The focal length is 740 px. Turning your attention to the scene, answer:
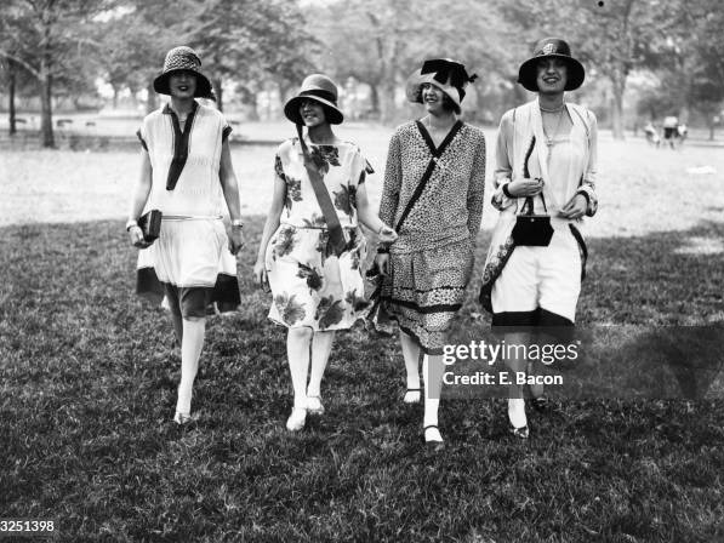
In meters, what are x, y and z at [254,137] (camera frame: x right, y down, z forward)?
(-5.57, -6.92, 38.09)

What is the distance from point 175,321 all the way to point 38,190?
11.0 metres

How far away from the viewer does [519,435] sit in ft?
14.0

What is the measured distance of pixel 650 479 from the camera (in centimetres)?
375

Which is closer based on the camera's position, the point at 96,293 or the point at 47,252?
the point at 96,293

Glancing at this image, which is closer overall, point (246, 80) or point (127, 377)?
point (127, 377)

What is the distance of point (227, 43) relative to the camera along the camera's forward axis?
2725cm

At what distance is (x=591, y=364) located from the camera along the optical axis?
5.49m

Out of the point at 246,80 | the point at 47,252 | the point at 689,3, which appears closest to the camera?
the point at 47,252

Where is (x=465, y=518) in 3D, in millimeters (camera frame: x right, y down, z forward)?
(474, 1136, 3395)

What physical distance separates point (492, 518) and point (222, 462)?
4.76ft

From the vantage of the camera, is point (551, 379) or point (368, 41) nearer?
point (551, 379)

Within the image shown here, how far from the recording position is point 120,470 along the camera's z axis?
3.80 meters

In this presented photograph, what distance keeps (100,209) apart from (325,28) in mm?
36523

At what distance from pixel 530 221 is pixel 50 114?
82.5 ft

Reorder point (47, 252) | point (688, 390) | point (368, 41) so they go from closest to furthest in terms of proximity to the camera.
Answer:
point (688, 390) < point (47, 252) < point (368, 41)

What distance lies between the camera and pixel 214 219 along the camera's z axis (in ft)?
14.4

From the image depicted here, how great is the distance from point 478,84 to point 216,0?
1458 inches

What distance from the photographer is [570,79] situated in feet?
13.4

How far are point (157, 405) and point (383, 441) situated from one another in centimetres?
152

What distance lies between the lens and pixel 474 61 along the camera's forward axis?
48381 millimetres

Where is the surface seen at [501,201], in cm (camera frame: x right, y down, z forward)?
(79, -39, 417)

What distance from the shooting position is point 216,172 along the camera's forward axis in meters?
4.44
